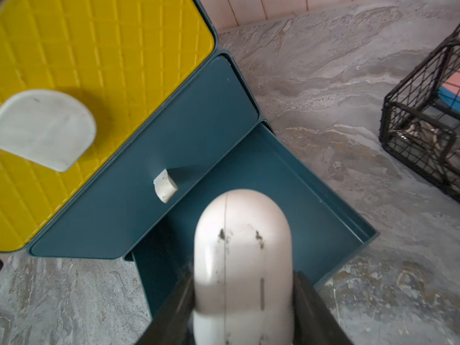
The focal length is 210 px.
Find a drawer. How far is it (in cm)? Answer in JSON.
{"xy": [210, 113], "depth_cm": 14.9}
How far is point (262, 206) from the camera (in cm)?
9.0
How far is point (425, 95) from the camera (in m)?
0.21
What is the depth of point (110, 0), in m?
0.09
